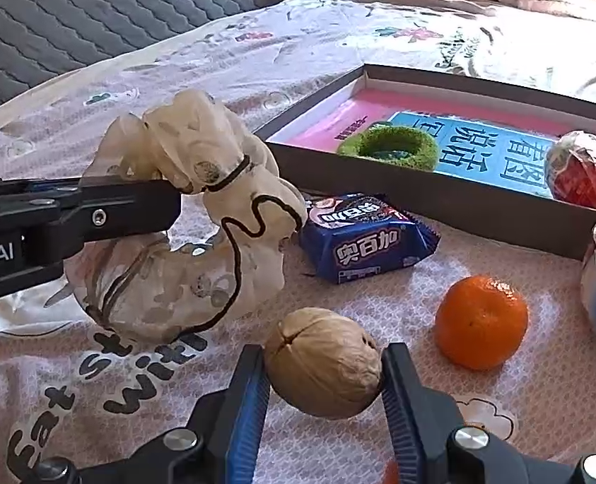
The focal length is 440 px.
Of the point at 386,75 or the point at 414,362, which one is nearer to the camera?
the point at 414,362

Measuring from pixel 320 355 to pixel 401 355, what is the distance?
0.86 inches

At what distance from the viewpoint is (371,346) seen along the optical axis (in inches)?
4.33

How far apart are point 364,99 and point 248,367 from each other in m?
0.385

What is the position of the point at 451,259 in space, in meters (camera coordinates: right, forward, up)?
(0.082, 0.223, -0.010)

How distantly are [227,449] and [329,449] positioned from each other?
92 mm

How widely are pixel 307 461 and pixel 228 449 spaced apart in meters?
0.090

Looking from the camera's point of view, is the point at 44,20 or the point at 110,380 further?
the point at 44,20

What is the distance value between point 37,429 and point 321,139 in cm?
30.4

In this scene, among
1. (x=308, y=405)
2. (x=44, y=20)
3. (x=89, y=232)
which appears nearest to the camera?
(x=308, y=405)

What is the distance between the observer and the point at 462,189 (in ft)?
0.788

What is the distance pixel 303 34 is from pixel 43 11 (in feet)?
1.605

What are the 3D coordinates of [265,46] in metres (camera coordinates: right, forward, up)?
(-0.054, 0.633, 0.305)

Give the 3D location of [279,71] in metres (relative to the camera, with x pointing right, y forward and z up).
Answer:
(-0.026, 0.534, 0.222)

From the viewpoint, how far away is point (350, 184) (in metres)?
0.281

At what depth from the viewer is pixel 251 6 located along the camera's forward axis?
3.566ft

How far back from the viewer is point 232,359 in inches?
7.64

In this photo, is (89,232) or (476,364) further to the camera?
(476,364)

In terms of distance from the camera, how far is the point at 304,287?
0.723 feet

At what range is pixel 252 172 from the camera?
15.0 centimetres

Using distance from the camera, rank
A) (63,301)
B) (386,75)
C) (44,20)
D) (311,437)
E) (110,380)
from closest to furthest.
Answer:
(311,437), (110,380), (63,301), (386,75), (44,20)

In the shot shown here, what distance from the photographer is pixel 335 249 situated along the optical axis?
0.682 feet

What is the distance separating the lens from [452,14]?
0.773 m
